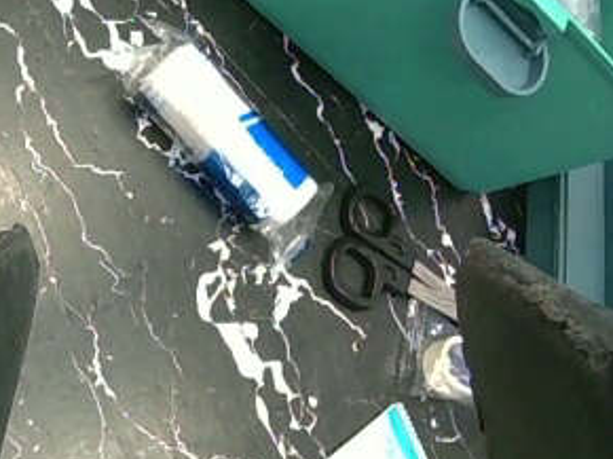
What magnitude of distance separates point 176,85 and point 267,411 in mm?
139

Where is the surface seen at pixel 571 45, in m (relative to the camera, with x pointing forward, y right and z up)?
(0.332, 0.106, 0.074)

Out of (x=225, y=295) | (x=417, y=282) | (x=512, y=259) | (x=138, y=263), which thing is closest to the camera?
(x=512, y=259)

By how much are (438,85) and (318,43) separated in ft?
0.20

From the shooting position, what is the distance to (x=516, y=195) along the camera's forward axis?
1.589 ft

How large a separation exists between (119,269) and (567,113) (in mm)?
203

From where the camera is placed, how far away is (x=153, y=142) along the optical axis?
1.122ft

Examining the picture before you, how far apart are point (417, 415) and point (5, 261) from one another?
0.30m

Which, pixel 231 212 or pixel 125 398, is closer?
pixel 125 398

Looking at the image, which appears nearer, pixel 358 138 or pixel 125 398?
pixel 125 398

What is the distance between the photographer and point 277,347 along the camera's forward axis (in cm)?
36.0

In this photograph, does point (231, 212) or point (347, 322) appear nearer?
point (231, 212)

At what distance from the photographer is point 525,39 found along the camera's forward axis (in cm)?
32.9

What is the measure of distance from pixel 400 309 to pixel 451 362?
34mm

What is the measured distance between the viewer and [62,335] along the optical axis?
302mm

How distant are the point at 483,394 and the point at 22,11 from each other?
25.4 cm

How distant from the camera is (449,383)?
0.40 meters

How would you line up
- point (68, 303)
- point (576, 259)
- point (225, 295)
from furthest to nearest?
point (576, 259)
point (225, 295)
point (68, 303)

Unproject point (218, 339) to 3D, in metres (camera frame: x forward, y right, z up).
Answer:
(0.343, -0.036, -0.044)

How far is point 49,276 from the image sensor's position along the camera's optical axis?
0.995 ft

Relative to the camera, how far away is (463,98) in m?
0.38

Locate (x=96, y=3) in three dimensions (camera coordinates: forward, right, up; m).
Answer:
(0.338, -0.089, 0.095)

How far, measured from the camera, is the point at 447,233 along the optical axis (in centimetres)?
44.2
